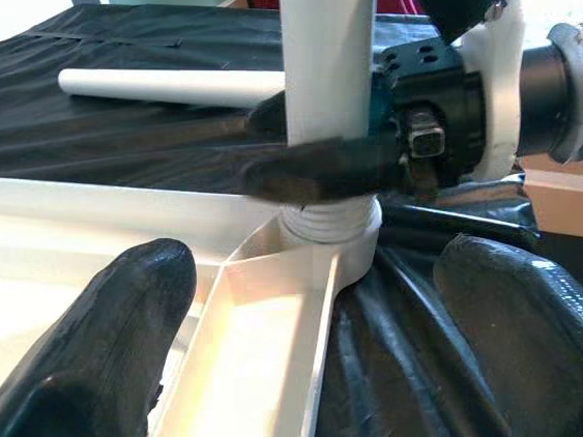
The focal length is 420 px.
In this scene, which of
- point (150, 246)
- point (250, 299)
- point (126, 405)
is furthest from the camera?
point (250, 299)

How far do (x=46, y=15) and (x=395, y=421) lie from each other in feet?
2.613

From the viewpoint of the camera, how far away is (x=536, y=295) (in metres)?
0.070

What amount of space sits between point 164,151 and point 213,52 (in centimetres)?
22.6

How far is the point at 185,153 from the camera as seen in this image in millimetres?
363

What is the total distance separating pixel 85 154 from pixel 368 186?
0.275 meters

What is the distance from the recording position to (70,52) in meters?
0.553

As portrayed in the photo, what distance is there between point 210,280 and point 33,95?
0.377m

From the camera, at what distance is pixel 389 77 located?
186 millimetres

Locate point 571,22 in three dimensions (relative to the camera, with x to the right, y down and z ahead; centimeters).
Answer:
(11.8, -8.3, 17.9)

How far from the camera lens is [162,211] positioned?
0.265m

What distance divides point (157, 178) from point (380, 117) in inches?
7.94

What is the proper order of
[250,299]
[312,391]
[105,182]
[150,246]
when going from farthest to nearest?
[105,182], [250,299], [312,391], [150,246]

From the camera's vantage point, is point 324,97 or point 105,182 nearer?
point 324,97

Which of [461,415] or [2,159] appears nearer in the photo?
[461,415]

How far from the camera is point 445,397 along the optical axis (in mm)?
183

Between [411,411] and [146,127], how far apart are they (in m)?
0.326

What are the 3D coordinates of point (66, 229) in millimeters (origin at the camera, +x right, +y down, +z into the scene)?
(-153, 7, 283)

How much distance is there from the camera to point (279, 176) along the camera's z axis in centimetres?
19.3

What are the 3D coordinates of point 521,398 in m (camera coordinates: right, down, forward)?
(0.041, 0.032, 0.074)

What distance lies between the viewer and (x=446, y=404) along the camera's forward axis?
18.1 cm

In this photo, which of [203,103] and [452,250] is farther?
[203,103]

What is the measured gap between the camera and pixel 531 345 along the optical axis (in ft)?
0.234
